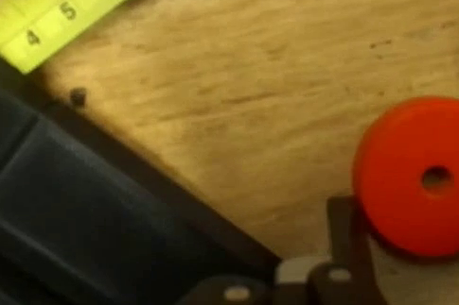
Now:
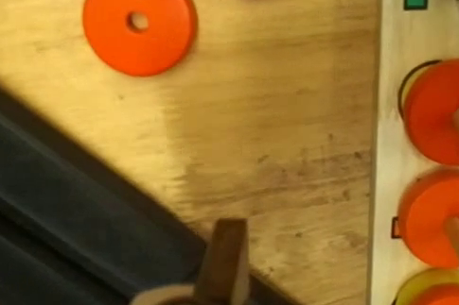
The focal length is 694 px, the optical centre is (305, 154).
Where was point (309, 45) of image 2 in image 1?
out of view
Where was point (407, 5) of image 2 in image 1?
out of view
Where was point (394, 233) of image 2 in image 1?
out of view
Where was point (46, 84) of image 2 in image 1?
hidden
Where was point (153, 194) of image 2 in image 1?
out of view
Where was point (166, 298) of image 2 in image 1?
on the gripper
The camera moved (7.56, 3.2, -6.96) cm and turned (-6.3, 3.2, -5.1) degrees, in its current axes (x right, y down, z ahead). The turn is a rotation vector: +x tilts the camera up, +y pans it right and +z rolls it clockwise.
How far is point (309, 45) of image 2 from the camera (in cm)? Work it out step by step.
Match in image 1: out of view, so can't triangulate
Depth by eye ≈ 24.5 cm
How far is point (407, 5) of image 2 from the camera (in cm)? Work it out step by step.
Match in image 1: out of view, so can't triangulate
Depth by eye ≈ 23.0 cm
